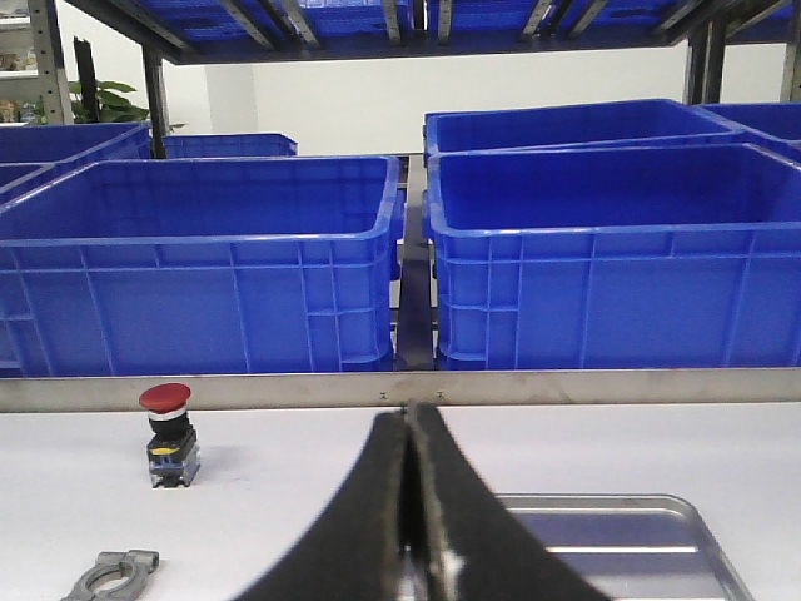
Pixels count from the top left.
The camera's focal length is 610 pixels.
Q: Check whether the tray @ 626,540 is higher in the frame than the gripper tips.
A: No.
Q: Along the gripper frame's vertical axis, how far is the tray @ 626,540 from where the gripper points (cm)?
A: It's 23.1 cm down.
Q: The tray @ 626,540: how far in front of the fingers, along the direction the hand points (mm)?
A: 230 mm in the pointing direction.
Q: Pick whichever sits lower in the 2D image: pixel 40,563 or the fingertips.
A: In the 2D image, pixel 40,563 appears lower than the fingertips.
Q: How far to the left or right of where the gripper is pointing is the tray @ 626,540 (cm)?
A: About 14.7 cm right, I think.
